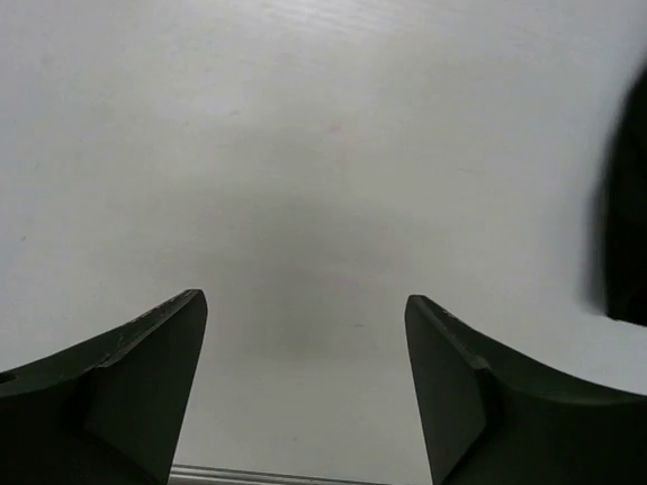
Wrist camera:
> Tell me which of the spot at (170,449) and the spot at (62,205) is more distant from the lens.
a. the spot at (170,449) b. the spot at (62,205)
b.
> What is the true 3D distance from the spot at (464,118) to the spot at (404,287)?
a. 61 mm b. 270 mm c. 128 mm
c.
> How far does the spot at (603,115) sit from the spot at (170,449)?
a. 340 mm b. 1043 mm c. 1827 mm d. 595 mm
a.
